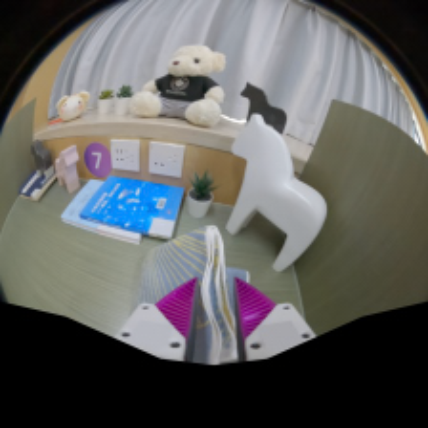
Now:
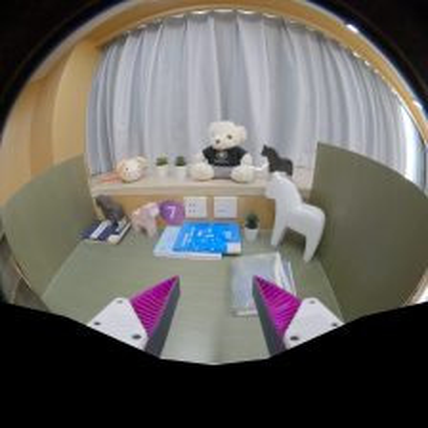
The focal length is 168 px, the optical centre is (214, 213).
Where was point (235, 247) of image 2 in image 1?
[165, 226]
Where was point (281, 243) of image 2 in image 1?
[244, 232]
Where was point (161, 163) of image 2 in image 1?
[105, 97]
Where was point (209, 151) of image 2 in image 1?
[164, 80]
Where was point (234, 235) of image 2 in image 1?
[169, 206]
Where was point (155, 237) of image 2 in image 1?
[74, 194]
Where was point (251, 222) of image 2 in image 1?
[199, 189]
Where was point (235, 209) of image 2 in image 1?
[181, 164]
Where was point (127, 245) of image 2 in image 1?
[46, 203]
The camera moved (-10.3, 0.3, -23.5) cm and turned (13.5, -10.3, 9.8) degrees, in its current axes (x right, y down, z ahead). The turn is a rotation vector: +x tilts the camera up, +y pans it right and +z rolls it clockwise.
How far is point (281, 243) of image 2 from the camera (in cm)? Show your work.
Match in image 1: (244, 232)
Lens distortion: too large to triangulate
Depth ~ 61.4 cm
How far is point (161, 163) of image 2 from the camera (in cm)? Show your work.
Match in image 1: (105, 97)
Lens distortion: too large to triangulate
Depth ~ 74.0 cm
